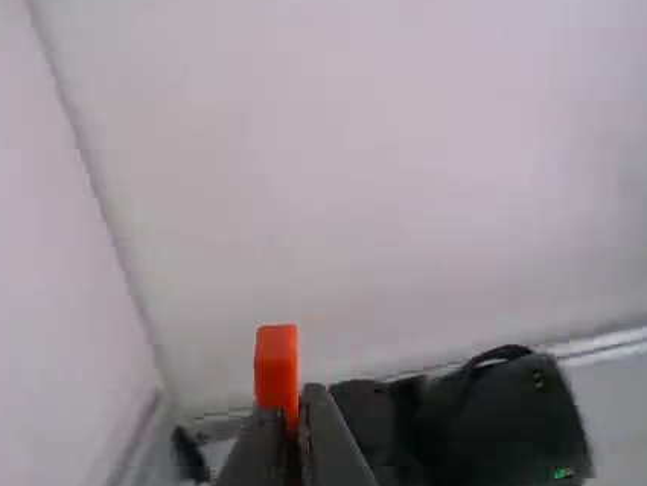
Is the point at (320,249) in excess of 200 centimetres from the lens? Return a boolean. Answer: False
From the camera, how far is the point at (611,273)? Answer: About 97.5 centimetres.
What is the depth value of the point at (583,79)? Answer: It's 89.0 centimetres away.
is the camera less than 40 centimetres away from the point at (582,383)
Return a boolean. Answer: False
